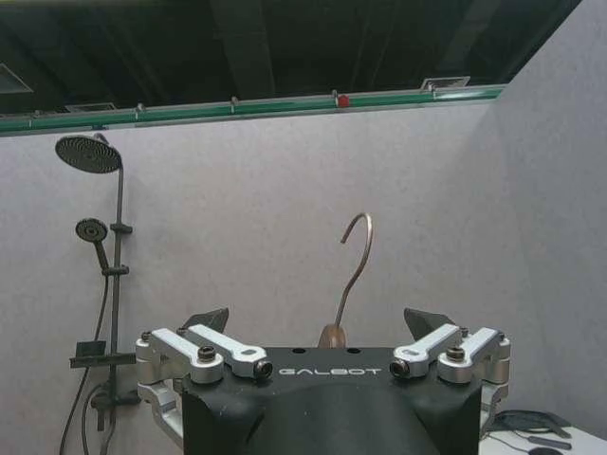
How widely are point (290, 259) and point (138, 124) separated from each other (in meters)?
2.690

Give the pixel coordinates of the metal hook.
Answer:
[360, 269]

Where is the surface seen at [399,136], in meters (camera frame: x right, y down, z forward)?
(0.483, -0.448, 1.772)

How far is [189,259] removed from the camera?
1.638m

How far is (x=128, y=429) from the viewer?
1.475 m

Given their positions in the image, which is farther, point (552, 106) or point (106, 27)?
point (106, 27)

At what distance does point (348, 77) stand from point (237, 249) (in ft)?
11.344

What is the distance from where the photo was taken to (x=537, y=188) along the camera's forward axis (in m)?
1.526

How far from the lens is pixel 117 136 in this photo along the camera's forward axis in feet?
5.692

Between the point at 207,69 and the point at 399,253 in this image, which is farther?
the point at 207,69

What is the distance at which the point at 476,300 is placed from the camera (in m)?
1.588

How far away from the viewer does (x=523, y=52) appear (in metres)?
4.053

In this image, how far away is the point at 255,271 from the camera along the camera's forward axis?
1624 millimetres

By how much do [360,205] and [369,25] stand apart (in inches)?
108.09

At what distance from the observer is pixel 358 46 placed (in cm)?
392.8

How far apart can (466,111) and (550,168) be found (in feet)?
1.594

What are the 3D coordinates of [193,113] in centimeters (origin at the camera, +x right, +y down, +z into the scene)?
(-100.6, -110.9, 352.3)

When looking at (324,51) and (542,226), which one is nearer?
(542,226)
